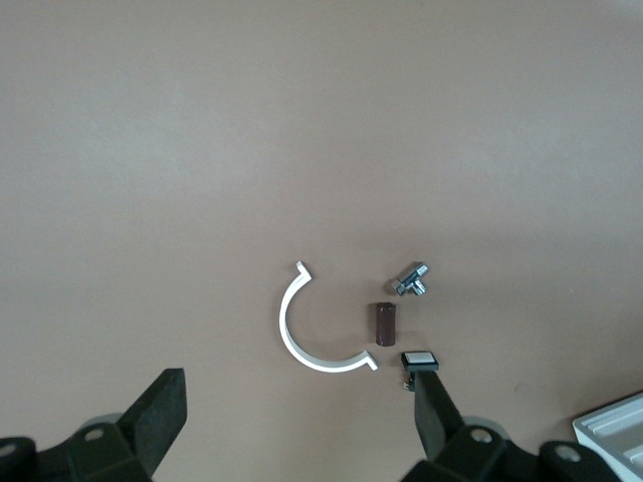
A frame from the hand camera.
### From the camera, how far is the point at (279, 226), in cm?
approximately 57 cm

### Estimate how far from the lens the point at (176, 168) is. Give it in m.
approximately 0.55 m

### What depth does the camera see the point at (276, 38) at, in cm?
approximately 53 cm

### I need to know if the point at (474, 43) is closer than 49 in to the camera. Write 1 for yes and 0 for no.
1

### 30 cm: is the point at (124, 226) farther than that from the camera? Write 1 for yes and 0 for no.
1

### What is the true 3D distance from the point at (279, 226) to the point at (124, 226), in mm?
approximately 223 mm

